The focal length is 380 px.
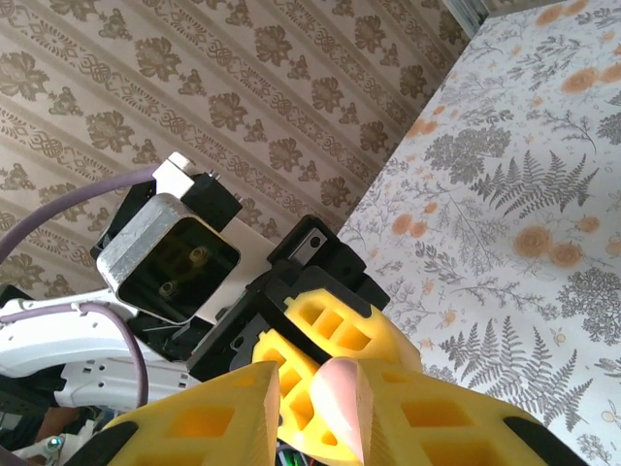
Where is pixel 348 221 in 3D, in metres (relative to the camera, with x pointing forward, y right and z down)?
(0.742, 0.069, -0.021)

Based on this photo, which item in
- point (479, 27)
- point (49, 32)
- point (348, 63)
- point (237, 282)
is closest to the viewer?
point (237, 282)

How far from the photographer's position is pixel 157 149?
0.65 meters

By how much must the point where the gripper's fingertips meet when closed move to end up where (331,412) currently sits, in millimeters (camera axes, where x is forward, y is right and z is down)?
(29, 5, 23)

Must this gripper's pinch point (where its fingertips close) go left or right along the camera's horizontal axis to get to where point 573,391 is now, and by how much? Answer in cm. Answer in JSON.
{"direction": "right", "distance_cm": 23.3}

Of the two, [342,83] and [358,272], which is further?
[342,83]

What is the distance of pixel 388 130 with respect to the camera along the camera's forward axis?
2.650 ft

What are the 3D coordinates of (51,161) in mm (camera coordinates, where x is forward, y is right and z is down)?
(599, -418, -113)

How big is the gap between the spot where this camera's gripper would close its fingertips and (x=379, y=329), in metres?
0.05

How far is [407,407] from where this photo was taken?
70mm

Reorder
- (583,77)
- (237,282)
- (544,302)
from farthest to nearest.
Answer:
(583,77) → (544,302) → (237,282)

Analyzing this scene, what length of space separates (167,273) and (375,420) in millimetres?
104

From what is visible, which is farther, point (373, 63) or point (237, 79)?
point (373, 63)

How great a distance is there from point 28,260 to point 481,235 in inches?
28.06

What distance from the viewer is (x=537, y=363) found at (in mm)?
370

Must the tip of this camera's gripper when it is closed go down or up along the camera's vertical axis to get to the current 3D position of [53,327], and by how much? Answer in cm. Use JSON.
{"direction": "down", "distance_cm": 4.8}

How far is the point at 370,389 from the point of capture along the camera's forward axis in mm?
74

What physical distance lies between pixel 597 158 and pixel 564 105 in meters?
0.11

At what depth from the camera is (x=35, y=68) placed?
0.55 meters

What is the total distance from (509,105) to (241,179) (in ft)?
1.54

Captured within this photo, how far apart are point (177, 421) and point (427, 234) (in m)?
0.54

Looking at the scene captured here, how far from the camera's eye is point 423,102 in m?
0.82

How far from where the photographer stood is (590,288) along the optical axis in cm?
36.7

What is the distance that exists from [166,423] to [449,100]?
734 mm

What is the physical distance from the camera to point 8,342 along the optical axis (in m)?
0.34

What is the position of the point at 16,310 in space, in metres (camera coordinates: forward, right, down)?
(0.353, -0.280, 0.073)
